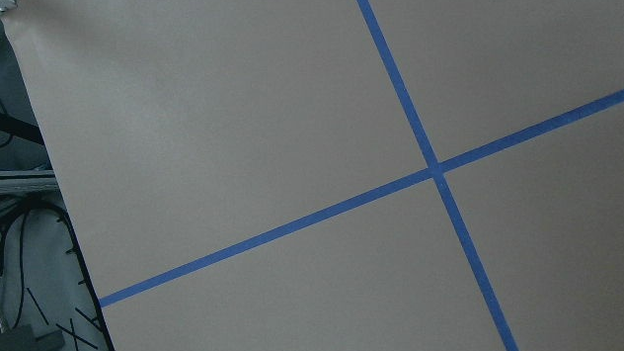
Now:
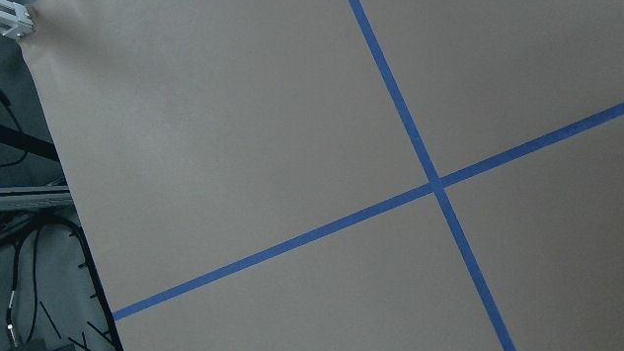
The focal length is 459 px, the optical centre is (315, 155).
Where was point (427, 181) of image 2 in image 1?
[425, 166]
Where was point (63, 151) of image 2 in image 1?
[48, 133]
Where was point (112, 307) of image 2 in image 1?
[98, 294]
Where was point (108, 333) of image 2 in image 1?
[96, 320]
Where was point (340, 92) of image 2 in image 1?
[337, 73]
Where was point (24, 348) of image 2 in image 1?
[11, 335]
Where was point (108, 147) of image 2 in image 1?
[94, 128]
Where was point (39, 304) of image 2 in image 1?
[26, 290]
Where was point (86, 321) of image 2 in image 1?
[74, 308]
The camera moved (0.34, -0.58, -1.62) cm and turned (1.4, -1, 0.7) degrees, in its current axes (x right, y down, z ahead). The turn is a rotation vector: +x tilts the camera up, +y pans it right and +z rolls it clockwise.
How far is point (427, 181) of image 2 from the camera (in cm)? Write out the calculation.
Same point in image 1: (425, 166)
Lens distortion: small
Without the rotation = (425, 166) rotated by (-1.4, 1, -0.7) degrees = (434, 176)
Parallax in x = 434 - 427 = 7 px, too small to triangulate
Depth ≈ 44.1 cm
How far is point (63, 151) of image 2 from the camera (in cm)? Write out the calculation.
Same point in image 1: (48, 133)
Lens distortion: small
Without the rotation = (48, 133) rotated by (-1.4, 1, -0.7) degrees = (59, 148)
Parallax in x = 59 - 63 = -4 px, too small to triangulate
Depth ≈ 55.0 cm
